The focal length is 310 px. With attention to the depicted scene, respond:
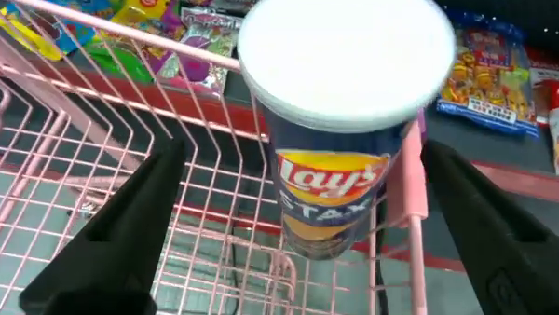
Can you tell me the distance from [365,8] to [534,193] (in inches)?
20.78

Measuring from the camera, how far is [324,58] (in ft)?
0.310

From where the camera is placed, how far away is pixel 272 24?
0.332 feet

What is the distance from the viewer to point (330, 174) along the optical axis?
4.43 inches

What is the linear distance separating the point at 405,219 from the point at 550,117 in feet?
1.557

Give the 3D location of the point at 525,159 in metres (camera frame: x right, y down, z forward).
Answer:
(0.376, 0.004, 0.450)

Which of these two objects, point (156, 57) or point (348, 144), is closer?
point (348, 144)

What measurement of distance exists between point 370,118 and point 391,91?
1.1cm

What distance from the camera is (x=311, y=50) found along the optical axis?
9.6cm

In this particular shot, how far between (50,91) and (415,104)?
387 millimetres

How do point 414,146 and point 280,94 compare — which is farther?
point 414,146

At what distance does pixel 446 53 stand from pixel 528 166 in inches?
18.98

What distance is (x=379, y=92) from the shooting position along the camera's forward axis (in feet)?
0.290

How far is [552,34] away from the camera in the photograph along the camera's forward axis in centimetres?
55.8

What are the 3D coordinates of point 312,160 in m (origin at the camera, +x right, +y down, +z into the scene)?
(0.012, 0.001, 0.108)

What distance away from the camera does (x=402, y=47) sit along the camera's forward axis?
3.73 inches

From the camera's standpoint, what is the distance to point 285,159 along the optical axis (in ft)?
0.386

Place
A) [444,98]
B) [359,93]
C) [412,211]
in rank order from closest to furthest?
[359,93]
[412,211]
[444,98]

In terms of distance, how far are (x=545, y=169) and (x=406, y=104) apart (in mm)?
517

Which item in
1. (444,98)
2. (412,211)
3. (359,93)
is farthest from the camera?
(444,98)

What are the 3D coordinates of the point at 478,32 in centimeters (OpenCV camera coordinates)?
(34.5, -21.7, 51.7)

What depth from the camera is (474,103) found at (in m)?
0.450
